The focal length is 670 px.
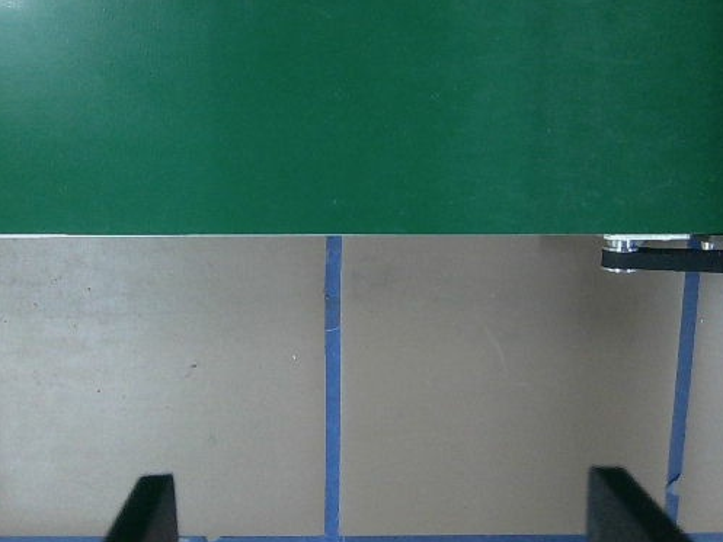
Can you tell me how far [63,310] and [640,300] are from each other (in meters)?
0.385

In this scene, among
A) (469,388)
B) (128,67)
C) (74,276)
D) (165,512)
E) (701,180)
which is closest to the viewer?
(165,512)

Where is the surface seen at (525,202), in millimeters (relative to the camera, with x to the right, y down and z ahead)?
(89, -37, 369)

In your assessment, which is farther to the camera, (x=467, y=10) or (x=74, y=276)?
(x=74, y=276)

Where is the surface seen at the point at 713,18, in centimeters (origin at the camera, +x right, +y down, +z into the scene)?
(18.6, -13.4, 35.6)

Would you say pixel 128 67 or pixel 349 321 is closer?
pixel 128 67

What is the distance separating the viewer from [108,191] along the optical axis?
35.8 cm

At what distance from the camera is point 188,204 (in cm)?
36.1

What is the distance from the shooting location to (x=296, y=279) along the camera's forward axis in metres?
0.445

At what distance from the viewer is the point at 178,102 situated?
0.352 m

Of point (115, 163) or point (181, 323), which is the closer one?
point (115, 163)

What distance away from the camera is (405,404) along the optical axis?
46.6 centimetres

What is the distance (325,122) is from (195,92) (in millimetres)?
71

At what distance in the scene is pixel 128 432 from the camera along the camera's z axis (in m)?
0.461

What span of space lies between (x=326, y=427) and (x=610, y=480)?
340mm

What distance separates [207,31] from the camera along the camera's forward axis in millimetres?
346

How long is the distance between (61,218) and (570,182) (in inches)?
10.95

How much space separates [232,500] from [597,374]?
26.6cm

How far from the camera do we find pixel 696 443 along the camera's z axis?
1.582ft

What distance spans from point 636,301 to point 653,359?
0.142ft

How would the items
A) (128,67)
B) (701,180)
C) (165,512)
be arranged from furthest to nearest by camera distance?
1. (701,180)
2. (128,67)
3. (165,512)

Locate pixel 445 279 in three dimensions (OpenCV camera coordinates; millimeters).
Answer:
(56, 6, 450)

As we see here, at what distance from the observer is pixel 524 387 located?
18.41 inches
